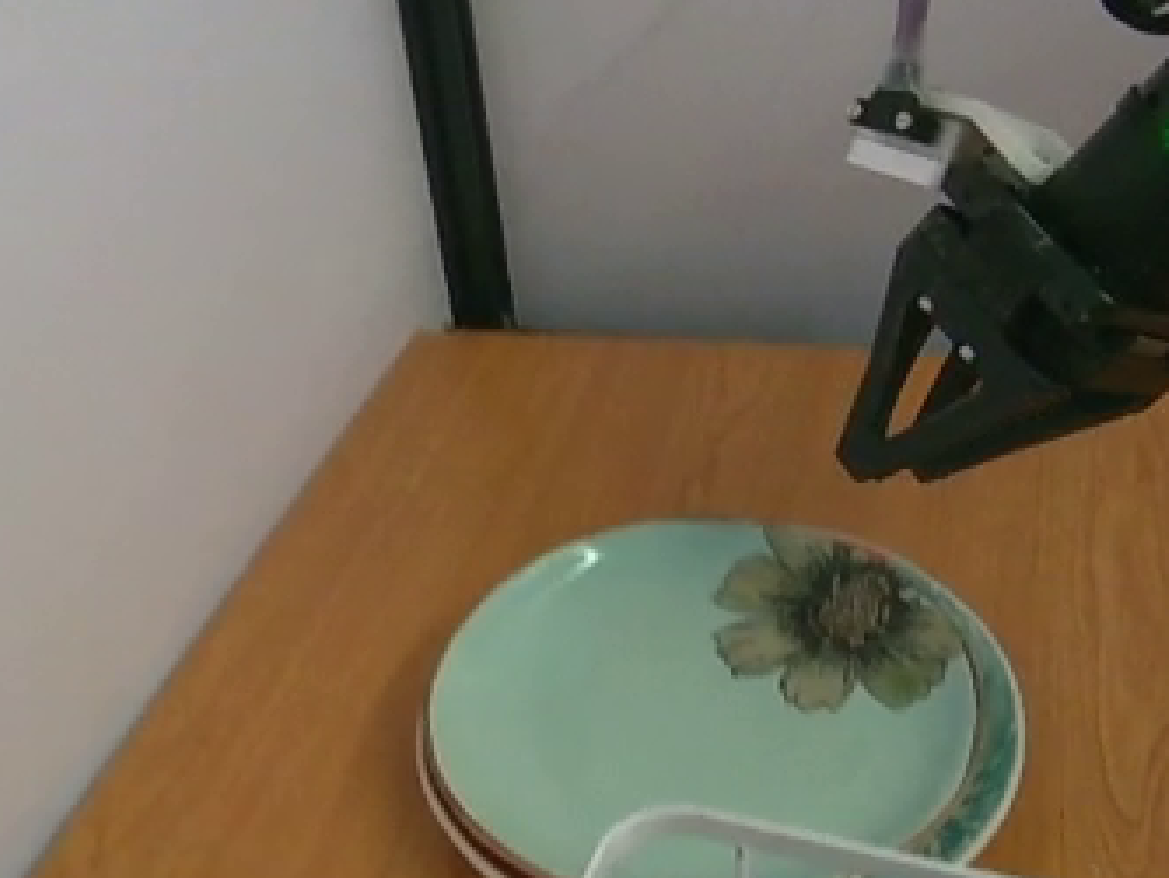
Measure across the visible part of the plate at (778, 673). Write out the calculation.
Real size ≈ 20.9 cm
Edges: (430, 723), (1009, 673)
Size in pixels = √((1009 - 430)² + (723 - 673)²) = 581 px
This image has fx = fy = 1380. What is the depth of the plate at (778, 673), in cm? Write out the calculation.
Depth = focal length × real size / size in pixels = 1380 × 20.9 / 581 = 49.6 cm
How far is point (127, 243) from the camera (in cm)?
54.9
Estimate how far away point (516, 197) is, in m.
0.808
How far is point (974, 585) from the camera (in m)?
0.560
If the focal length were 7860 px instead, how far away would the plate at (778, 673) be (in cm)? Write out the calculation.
Depth = focal length × real size / size in pixels = 7860 × 20.9 / 581 = 282.7 cm
